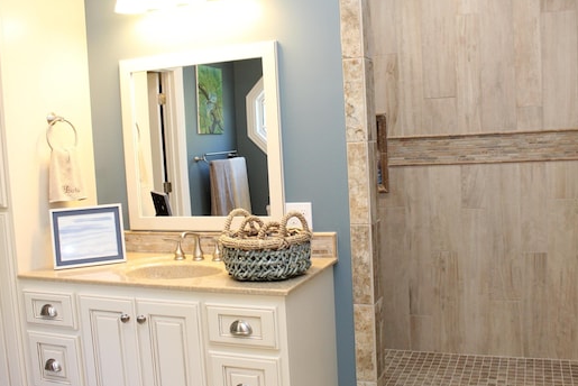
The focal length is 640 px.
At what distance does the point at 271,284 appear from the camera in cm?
222

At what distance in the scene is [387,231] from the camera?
382cm

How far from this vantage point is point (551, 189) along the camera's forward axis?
3491 mm

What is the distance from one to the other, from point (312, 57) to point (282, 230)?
2.42 feet

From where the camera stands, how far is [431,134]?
370 centimetres

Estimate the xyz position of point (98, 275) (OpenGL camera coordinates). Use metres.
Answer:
(-0.76, -0.33, -2.55)

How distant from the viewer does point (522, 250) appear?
3.58 m

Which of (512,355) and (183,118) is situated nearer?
(183,118)

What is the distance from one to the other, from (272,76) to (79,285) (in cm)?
113

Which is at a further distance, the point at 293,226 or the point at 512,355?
the point at 512,355

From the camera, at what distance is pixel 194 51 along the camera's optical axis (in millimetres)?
2729

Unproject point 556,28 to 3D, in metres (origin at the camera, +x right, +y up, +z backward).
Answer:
(1.44, 0.89, -3.40)

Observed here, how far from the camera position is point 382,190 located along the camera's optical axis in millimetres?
3771

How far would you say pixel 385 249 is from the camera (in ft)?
12.6

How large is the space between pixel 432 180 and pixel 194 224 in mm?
1569

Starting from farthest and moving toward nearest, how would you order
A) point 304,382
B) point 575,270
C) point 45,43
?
point 575,270, point 45,43, point 304,382

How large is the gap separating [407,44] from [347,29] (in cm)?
132

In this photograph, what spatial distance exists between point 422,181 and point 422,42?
0.81 meters

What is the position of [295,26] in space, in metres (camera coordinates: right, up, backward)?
(0.03, 0.67, -2.56)

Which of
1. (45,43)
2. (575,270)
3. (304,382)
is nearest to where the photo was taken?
(304,382)

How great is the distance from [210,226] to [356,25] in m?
1.05

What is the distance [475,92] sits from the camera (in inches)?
141

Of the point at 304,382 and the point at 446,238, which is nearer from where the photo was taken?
the point at 304,382
